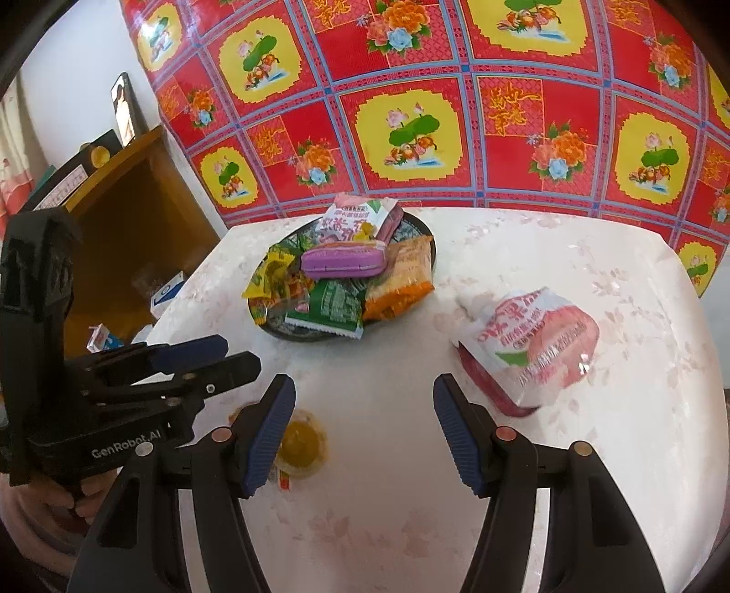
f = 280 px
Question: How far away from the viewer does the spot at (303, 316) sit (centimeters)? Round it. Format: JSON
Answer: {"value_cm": 19}

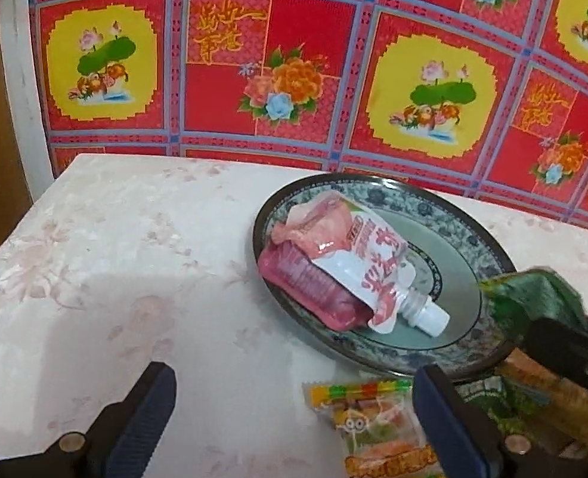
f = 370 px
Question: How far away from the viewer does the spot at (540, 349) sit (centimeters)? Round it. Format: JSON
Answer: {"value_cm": 12}

